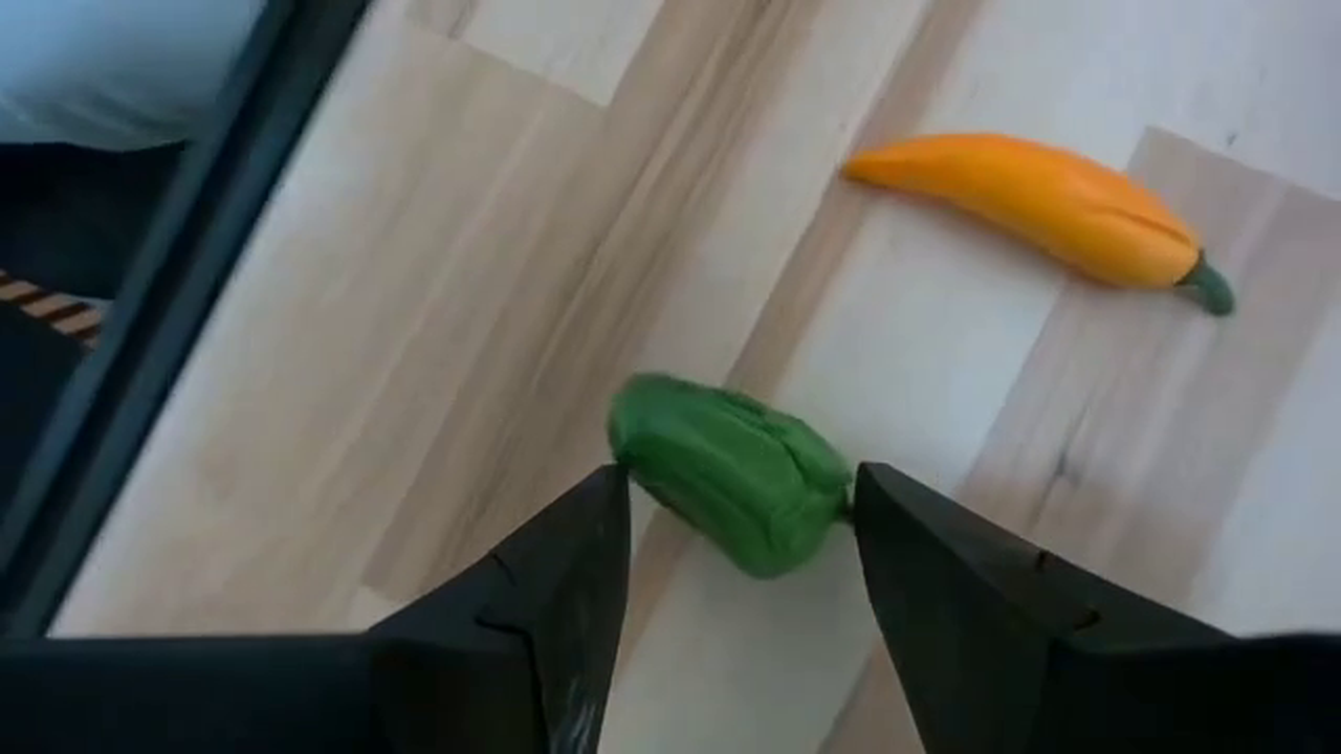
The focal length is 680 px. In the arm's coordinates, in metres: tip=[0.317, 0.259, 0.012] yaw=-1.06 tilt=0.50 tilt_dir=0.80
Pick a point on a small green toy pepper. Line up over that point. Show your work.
Small green toy pepper: at (732, 472)
Where the gripper would land: (742, 497)
Gap right in the picture ≈ -0.001 m
Gap up in the picture ≈ 0.005 m
Picture right, in the arm's axes = (cos(yaw), sin(yaw)) = (cos(-1.06), sin(-1.06)) = (0.489, -0.872)
Picture up, in the arm's axes = (-sin(yaw), cos(yaw)) = (0.872, 0.489)
Move = gap right × picture right + gap up × picture up = -0.001 × (0.489, -0.872) + 0.005 × (0.872, 0.489) = (0.004, 0.003) m
Target = tip + move = (0.317, 0.259) + (0.004, 0.003) = (0.321, 0.262) m
Distance to move = √(0.004² + 0.003²) = 0.005 m
Lined up before moving (within 0.02 m)? 0.005 < 0.02, so yes
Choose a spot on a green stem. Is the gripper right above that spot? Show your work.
Green stem: at (1207, 287)
Where the gripper would land: (742, 497)
Gap right in the picture ≈ 0.074 m
Gap up in the picture ≈ 0.034 m
Picture right, in the arm's axes = (cos(yaw), sin(yaw)) = (cos(-1.06), sin(-1.06)) = (0.489, -0.872)
Picture up, in the arm's axes = (-sin(yaw), cos(yaw)) = (0.872, 0.489)
Move = gap right × picture right + gap up × picture up = 0.074 × (0.489, -0.872) + 0.034 × (0.872, 0.489) = (0.066, -0.048) m
Target = tip + move = (0.317, 0.259) + (0.066, -0.048) = (0.383, 0.211) m
Distance to move = √(0.066² + (-0.048)²) = 0.082 m
Lined up (within 0.02 m)? 0.082 ≥ 0.02, so no
